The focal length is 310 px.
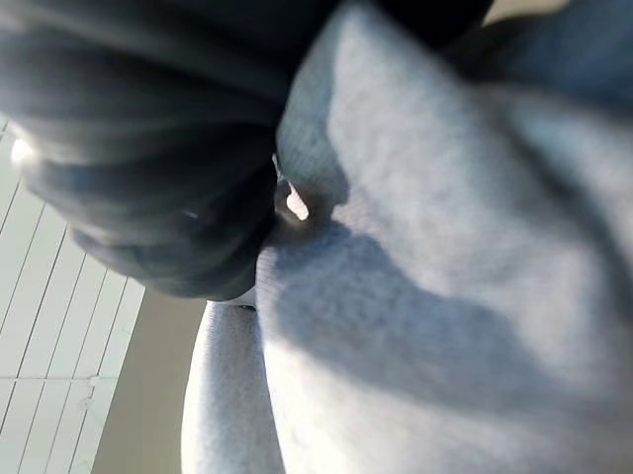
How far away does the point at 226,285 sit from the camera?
77mm

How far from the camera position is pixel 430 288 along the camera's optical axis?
0.219 feet

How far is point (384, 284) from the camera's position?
0.061 m

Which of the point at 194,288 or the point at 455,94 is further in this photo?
the point at 194,288

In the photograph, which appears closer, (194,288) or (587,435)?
(587,435)

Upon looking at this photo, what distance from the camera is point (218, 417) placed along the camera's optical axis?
0.083 metres

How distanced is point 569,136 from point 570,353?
0.034m

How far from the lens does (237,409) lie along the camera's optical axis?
3.30 inches

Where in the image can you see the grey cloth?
[425,297]

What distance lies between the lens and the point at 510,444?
51 millimetres

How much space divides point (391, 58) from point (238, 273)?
53 mm

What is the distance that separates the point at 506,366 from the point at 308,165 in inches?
1.99

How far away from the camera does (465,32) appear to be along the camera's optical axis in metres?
0.061

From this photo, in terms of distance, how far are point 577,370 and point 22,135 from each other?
0.307ft

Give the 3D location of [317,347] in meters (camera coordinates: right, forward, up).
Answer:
(0.003, 0.060, -0.018)

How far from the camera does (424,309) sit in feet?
0.198

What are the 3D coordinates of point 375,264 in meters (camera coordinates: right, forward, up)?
(0.015, 0.063, -0.002)
